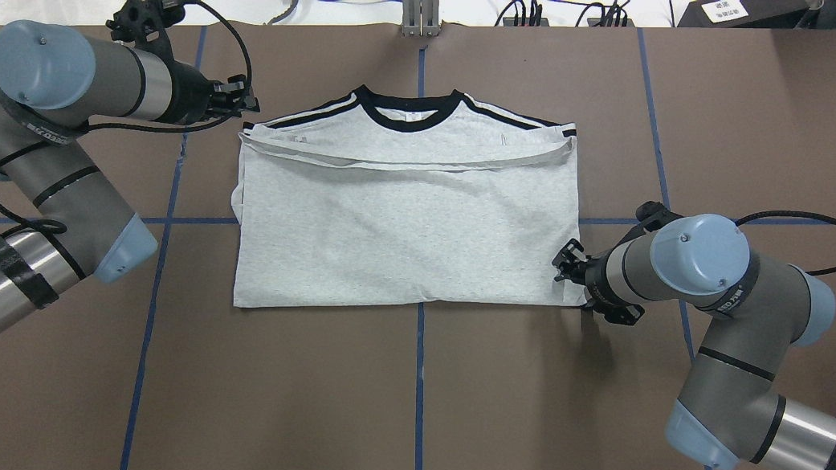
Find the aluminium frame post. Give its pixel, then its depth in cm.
(421, 18), 99.2 cm
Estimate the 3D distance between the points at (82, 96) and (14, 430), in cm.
50.6
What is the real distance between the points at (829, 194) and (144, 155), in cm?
113.7
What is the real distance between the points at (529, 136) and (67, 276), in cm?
69.6
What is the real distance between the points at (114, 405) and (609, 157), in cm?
85.2
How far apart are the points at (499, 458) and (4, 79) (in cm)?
68.8
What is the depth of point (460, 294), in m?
0.836
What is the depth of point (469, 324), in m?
0.839
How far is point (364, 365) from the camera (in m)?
0.819
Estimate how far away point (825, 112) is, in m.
0.981
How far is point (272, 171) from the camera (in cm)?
89.9
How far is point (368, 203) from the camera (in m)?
0.903
